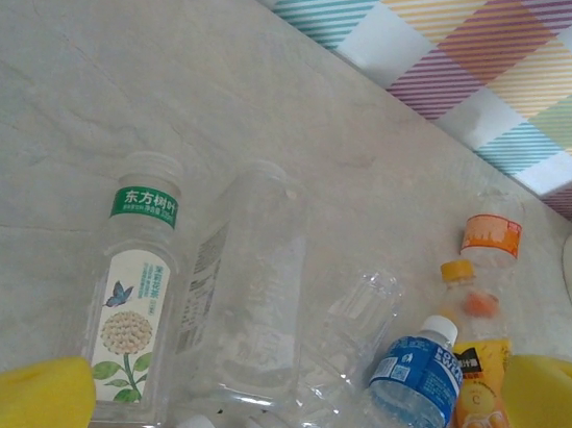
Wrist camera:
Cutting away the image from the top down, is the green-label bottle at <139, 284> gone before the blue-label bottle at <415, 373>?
yes

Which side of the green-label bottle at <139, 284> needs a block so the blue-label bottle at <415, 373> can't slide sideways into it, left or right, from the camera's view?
right

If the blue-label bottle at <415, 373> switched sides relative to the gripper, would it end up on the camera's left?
yes

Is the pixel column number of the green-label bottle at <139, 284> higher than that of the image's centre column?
no

